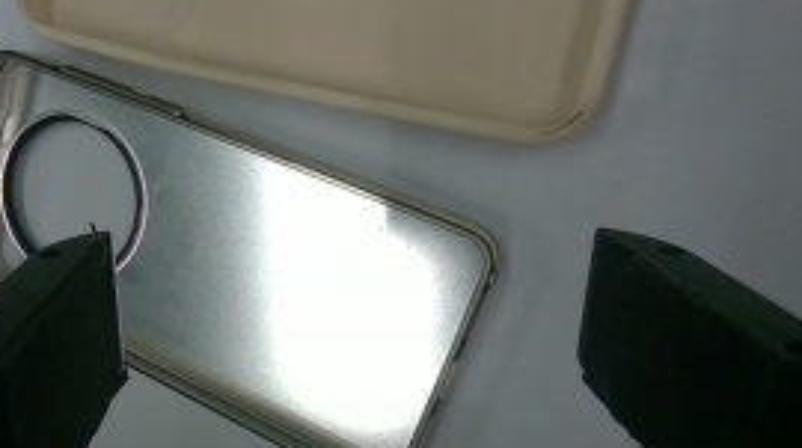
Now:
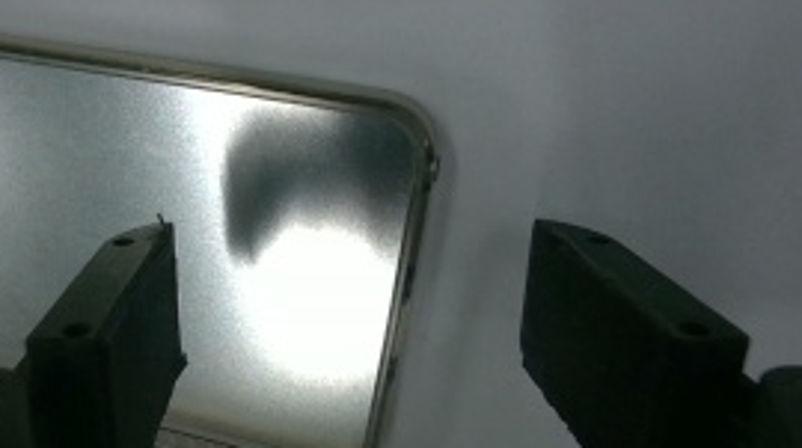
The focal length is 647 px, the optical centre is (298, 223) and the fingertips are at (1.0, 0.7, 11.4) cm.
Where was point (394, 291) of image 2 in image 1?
[448, 352]
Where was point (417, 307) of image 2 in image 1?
[462, 367]
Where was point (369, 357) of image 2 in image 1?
[420, 397]
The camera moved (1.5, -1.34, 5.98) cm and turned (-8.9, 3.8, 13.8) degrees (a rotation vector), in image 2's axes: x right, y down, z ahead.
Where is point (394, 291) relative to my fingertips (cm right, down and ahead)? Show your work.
In image 1: (448, 352)
Lens distortion: small
Without the rotation = (448, 352) rotated by (8.9, -3.8, -13.8) degrees = (416, 217)
Parallax in y = 217 − 291 = -74 px
Pixels from centre = 217 − 223 = -6 px
Depth = (focal length × move down − pixels from centre × move ahead) / parallax = (647 × (-1.34) − (-6) × 5.98) / (-74) = (-866.98 − (-35.88)) / (-74) = -831.1 / (-74) = 11.2 cm
Right of the camera = (x − centre x) × depth / focal length = (394 − 298) × 11.2 / 647 = 1.7 cm
Down from the camera = (y − centre y) × depth / focal length = (291 − 223) × 11.2 / 647 = 1.2 cm
From the fingertips = (right, down, depth) − fingertips = (1.7, 1.2, 11.2) − (1.0, 0.7, 11.4) = (0.7, 0.5, -0.2) cm
Would the fingertips close on that exact spot? yes
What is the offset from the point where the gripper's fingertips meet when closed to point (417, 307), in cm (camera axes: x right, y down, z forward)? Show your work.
In image 1: (462, 367)
Lens distortion: small
Without the rotation = (462, 367) rotated by (8.9, -3.8, -13.8) degrees = (432, 227)
Parallax in y = 227 − 307 = -80 px
Pixels from centre = 227 − 223 = 4 px
Depth = (focal length × move down − pixels from centre × move ahead) / parallax = (647 × (-1.34) − 4 × 5.98) / (-80) = (-866.98 − 23.92) / (-80) = -890.9 / (-80) = 11.1 cm
Right of the camera = (x − centre x) × depth / focal length = (417 − 298) × 11.1 / 647 = 2.0 cm
Down from the camera = (y − centre y) × depth / focal length = (307 − 223) × 11.1 / 647 = 1.4 cm
From the fingertips = (right, down, depth) − fingertips = (2.0, 1.4, 11.1) − (1.0, 0.7, 11.4) = (1.0, 0.7, -0.3) cm
Would the fingertips close on that exact spot? yes
